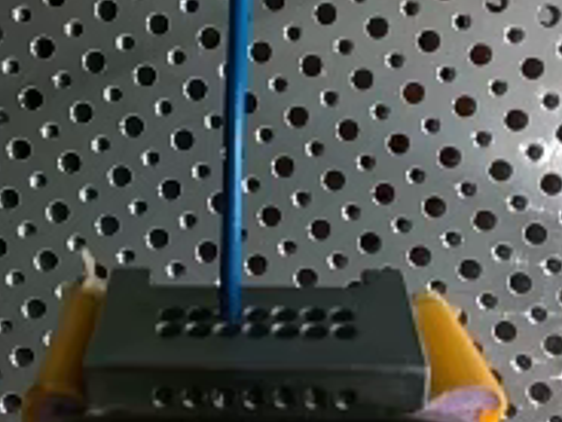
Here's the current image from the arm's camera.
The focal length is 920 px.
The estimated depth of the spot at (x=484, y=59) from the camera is 35.7 centimetres.
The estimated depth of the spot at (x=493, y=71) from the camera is 34.8 centimetres.
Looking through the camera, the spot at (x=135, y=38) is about 34.4 centimetres away.
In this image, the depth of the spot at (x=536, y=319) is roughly 36.9 centimetres.
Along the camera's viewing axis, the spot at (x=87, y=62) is 34.8 centimetres out.
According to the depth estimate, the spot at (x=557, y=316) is 36.4 centimetres from the camera.
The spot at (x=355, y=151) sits 35.2 centimetres from the camera.
